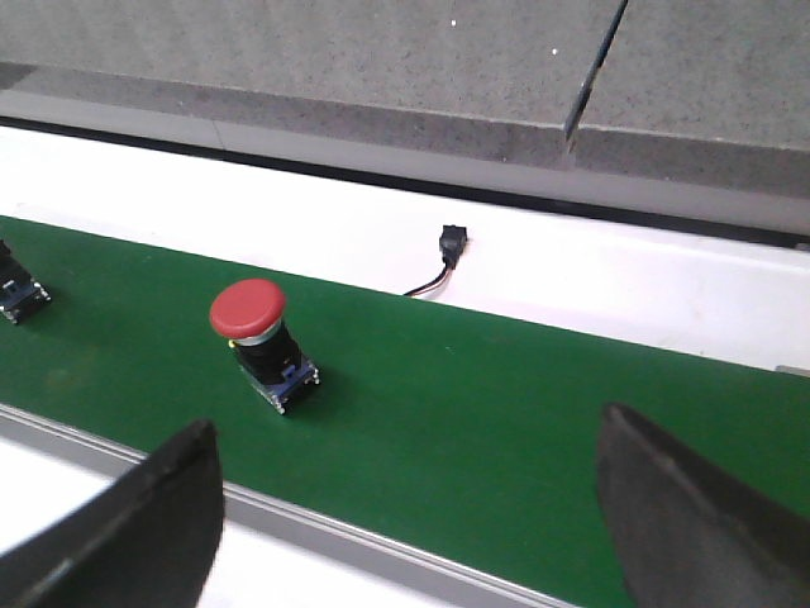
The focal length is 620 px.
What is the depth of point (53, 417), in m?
0.38
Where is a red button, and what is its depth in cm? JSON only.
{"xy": [248, 307], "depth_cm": 29.7}
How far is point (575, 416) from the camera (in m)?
0.33
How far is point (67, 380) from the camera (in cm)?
39.8
